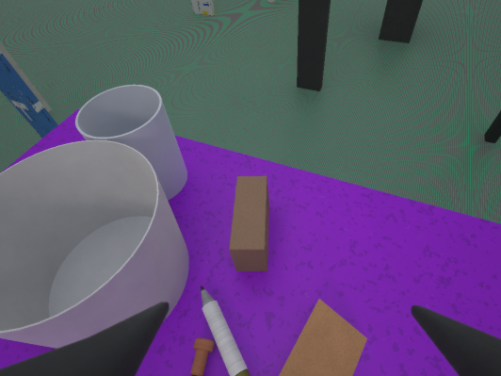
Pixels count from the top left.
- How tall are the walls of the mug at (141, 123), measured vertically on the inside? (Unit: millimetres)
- 126 mm
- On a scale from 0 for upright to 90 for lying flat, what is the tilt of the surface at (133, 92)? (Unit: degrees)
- 2°
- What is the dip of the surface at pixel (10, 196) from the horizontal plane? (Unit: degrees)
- 87°
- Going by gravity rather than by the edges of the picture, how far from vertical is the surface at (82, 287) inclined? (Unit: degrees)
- 90°
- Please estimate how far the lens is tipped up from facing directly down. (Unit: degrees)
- 37°
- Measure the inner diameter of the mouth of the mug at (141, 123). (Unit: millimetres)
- 90 mm
